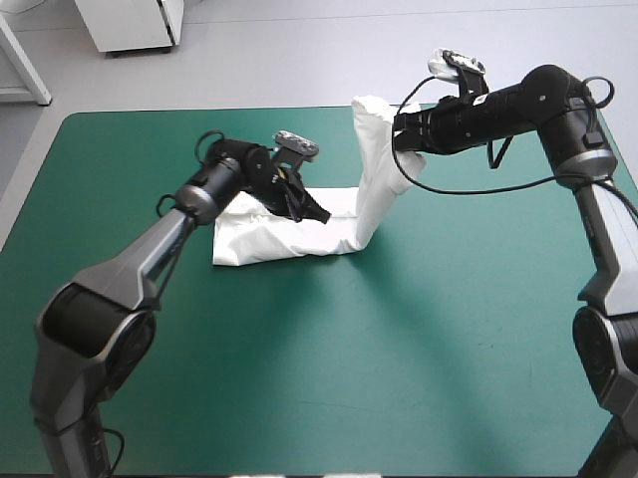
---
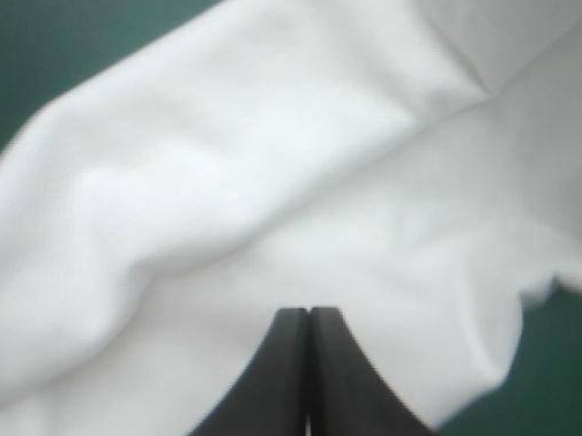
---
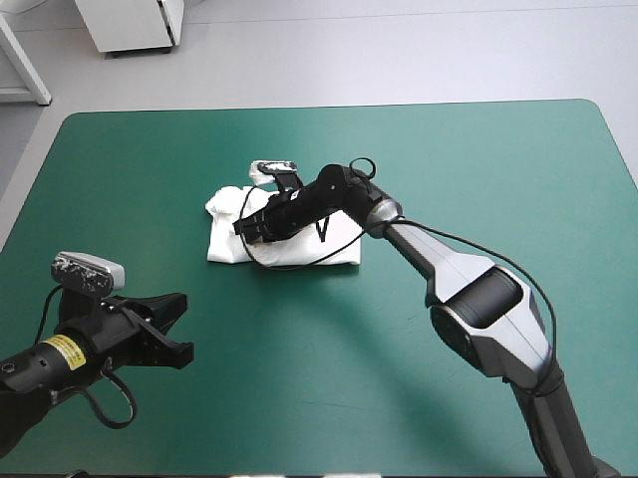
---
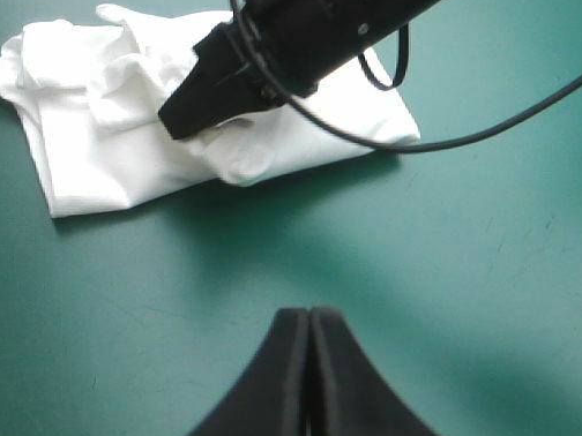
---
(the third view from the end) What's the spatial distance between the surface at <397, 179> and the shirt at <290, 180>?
About 1.6 in.
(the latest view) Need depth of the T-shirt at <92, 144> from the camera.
That's 16.1 in.
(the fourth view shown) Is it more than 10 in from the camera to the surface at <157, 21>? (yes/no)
yes
